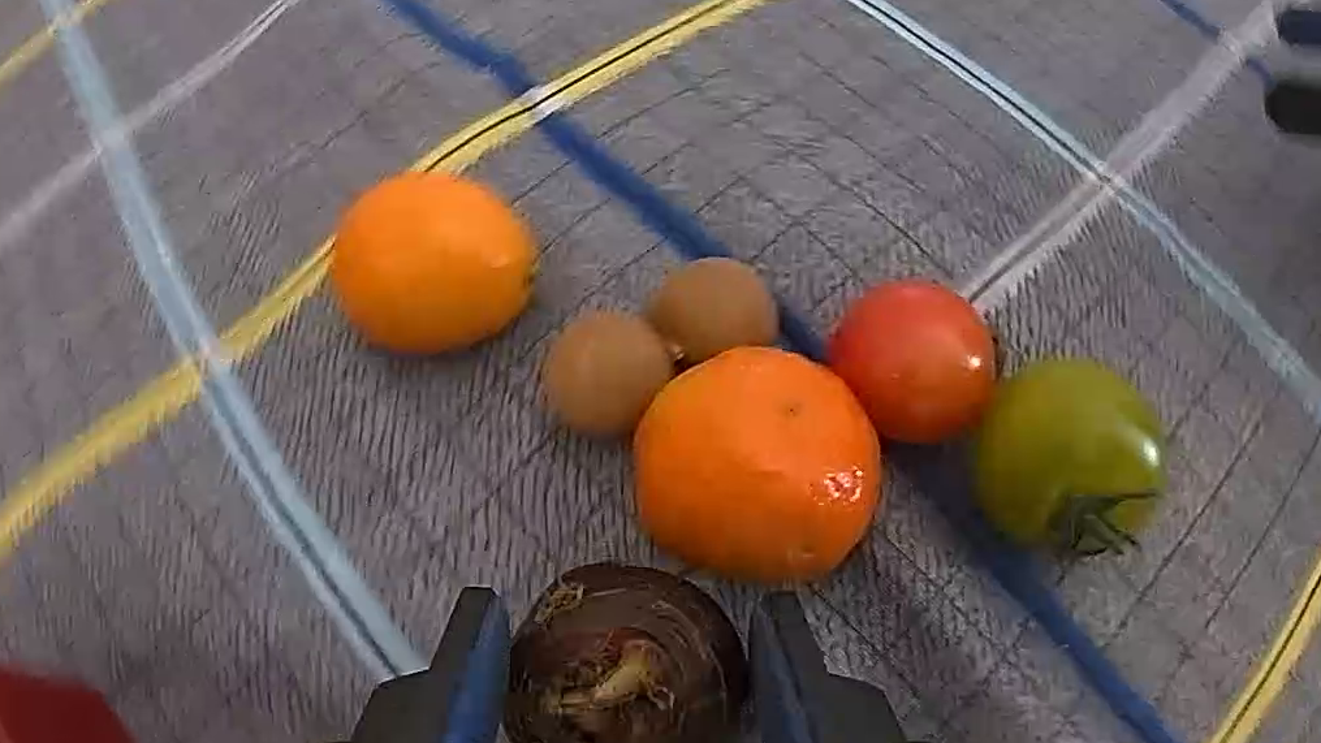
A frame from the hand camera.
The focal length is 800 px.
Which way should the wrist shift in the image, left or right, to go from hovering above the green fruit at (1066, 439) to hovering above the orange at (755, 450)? Left
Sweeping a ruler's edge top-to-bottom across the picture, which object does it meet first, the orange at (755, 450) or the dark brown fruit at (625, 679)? The orange
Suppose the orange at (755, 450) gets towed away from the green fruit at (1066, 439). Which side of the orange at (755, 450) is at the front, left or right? Left
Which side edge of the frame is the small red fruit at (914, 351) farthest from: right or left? Left
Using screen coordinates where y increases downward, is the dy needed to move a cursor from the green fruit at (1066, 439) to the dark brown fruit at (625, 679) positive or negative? Positive
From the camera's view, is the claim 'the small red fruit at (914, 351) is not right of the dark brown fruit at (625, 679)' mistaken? Yes
